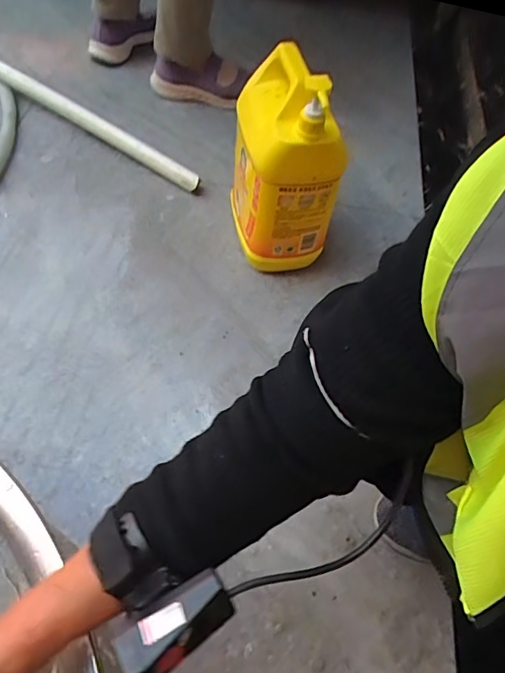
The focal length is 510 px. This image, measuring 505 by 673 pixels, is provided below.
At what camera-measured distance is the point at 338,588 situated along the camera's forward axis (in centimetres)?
59.4

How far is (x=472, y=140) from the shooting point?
1114mm

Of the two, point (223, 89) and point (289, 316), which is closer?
point (289, 316)

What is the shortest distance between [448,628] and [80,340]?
0.60 metres

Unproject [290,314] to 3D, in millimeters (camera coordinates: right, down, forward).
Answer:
(59, -34, 800)

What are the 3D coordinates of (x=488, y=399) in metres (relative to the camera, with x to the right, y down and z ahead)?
(0.109, 0.029, 0.234)

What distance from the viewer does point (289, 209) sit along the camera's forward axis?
2.338ft

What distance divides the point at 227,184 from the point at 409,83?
61.6 centimetres

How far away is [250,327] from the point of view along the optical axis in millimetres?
781

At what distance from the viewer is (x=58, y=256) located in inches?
32.76

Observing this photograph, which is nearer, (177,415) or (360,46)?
(177,415)

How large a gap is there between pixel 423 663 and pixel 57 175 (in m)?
0.93

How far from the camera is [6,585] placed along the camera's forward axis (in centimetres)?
45.7

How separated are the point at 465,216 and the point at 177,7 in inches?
37.90

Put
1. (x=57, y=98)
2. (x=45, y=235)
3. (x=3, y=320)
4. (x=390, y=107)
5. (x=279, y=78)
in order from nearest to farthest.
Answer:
(x=279, y=78) < (x=3, y=320) < (x=45, y=235) < (x=57, y=98) < (x=390, y=107)

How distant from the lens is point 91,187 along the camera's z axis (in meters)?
0.93

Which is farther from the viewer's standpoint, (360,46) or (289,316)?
(360,46)

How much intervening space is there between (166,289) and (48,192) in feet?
1.01

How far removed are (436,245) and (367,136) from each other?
99.4 centimetres

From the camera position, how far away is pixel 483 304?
0.20 meters

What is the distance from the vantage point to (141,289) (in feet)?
2.65

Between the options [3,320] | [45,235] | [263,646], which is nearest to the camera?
[263,646]

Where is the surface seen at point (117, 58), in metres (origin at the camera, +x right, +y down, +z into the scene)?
(-0.307, -0.632, 1.157)
